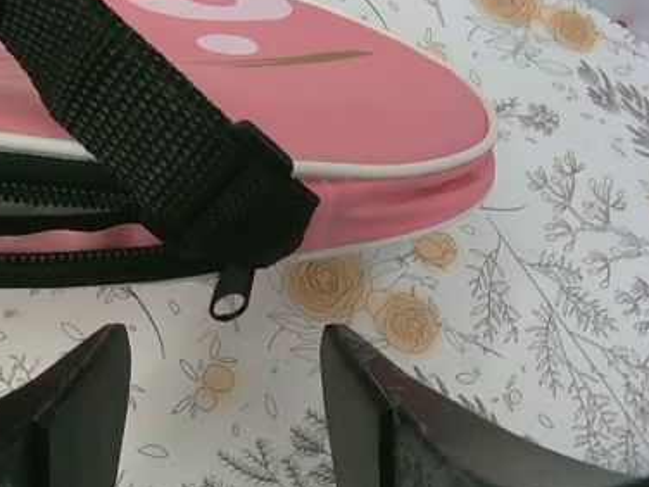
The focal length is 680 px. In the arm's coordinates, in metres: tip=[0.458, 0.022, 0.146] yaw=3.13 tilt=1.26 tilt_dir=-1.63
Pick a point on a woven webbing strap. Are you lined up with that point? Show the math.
Woven webbing strap: pixel (137, 68)
Going straight down, the gripper lands at: (169, 427)
Gap right in the picture ≈ -0.021 m
Gap up in the picture ≈ 0.031 m
Picture right, in the arm's axes = (cos(yaw), sin(yaw)) = (cos(3.13), sin(3.13)) = (-1.000, 0.012)
Picture up, in the arm's axes = (-sin(yaw), cos(yaw)) = (-0.012, -1.000)
Move = gap right · picture right + gap up · picture up = -0.021 · (-1.000, 0.012) + 0.031 · (-0.012, -1.000) = (0.021, -0.031) m
Goal = tip + move = (0.458, 0.022) + (0.021, -0.031) = (0.479, -0.009) m
Length of the move = √(0.021² + (-0.031)²) = 0.037 m
Lined up (within 0.02 m)? 0.037 ≥ 0.02, so no
